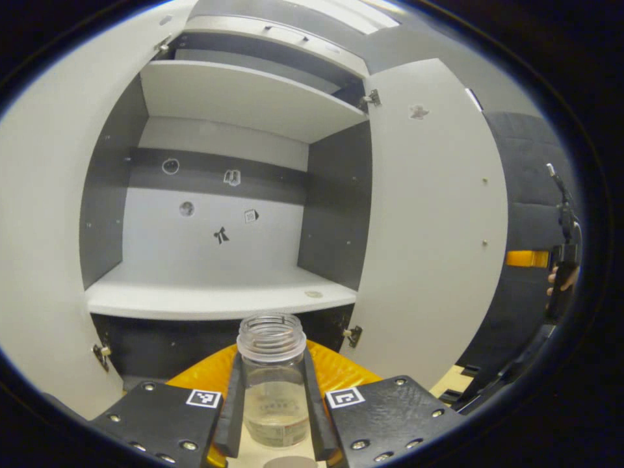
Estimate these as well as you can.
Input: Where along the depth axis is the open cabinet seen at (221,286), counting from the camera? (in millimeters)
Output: 369 millimeters
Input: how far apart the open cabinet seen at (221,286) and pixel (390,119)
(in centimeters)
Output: 53.3 centimeters
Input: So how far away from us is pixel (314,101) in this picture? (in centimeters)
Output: 37.7 centimeters
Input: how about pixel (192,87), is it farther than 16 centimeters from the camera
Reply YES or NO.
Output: YES
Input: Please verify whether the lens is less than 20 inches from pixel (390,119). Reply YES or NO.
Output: YES
